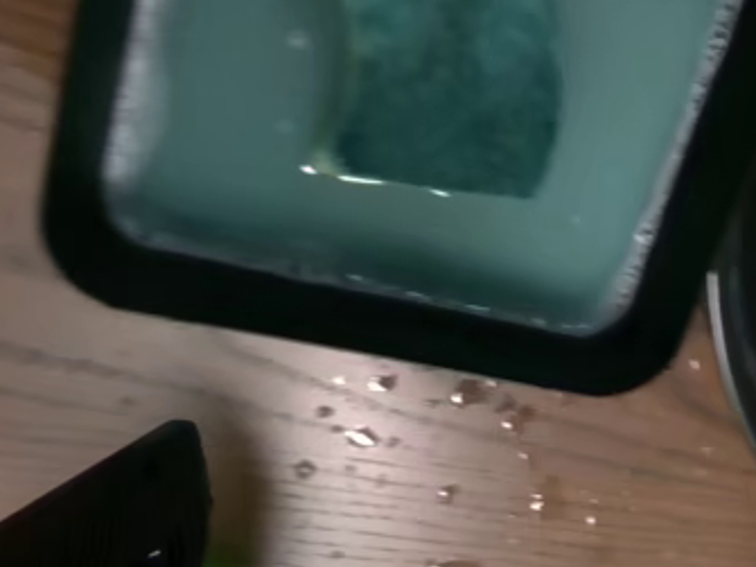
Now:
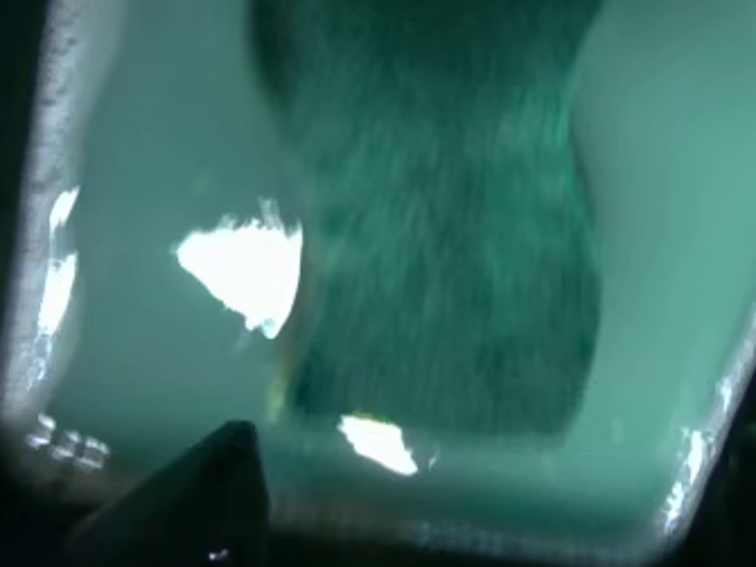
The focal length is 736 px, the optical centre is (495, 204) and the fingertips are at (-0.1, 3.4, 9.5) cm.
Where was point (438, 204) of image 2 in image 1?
[447, 0]
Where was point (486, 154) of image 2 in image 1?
out of view
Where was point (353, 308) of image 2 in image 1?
[382, 79]
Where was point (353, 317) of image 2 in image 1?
[382, 86]
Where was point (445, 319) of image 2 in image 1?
[448, 86]
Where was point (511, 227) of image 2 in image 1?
[498, 24]
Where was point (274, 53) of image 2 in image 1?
out of view
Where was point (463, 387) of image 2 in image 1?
[462, 139]
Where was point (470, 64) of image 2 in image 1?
out of view
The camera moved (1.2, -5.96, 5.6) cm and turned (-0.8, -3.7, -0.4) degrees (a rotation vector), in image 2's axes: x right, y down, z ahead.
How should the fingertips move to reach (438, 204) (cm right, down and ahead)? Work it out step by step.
In image 1: (447, 0)
Lens distortion: small
Without the rotation = (447, 0) rotated by (0.8, 3.7, 0.4) degrees = (496, -11)
Shift in y = -11 - 204 = -215 px
Pixels from centre = -11 - 204 = -215 px
Depth = (focal length · move down - pixels from centre · move ahead) / shift = (736 · (-5.96) - (-215) · 5.6) / (-215) = (-4386.56 - (-1204)) / (-215) = -3182.56 / (-215) = 14.8 cm
Right of the camera = (x - centre x) · depth / focal length = (438 - 495) · 14.8 / 736 = -1.1 cm
Down from the camera = (y - centre y) · depth / focal length = (204 - 204) · 14.8 / 736 = 0.0 cm
Offset = (right, down, depth) - fingertips = (-1.1, 0.0, 14.8) - (-0.1, 3.4, 9.5) = (-1.0, -3.4, 5.3) cm
Between the fingers? no
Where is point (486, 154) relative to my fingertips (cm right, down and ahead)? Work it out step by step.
In image 1: out of view, so can't triangulate
Depth by eye ≈ 14.6 cm
Right of the camera = (x - centre x) · depth / focal length = (486 - 495) · 14.6 / 736 = -0.2 cm
Down from the camera = (y - centre y) · depth / focal length = (154 - 204) · 14.6 / 736 = -1.0 cm
Offset = (right, down, depth) - fingertips = (-0.2, -1.0, 14.6) - (-0.1, 3.4, 9.5) = (-0.1, -4.4, 5.1) cm
Between the fingers? no
